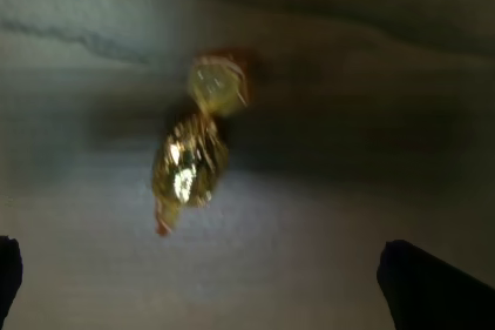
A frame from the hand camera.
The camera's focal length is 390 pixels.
Sideways, where's the gold-wrapped candy located at (192, 149) compared to the fingertips?

0.004 metres to the left

How far away from the viewer does the gold-wrapped candy located at (192, 149) sit?
[A] 0.110 metres
[B] 0.173 metres

A

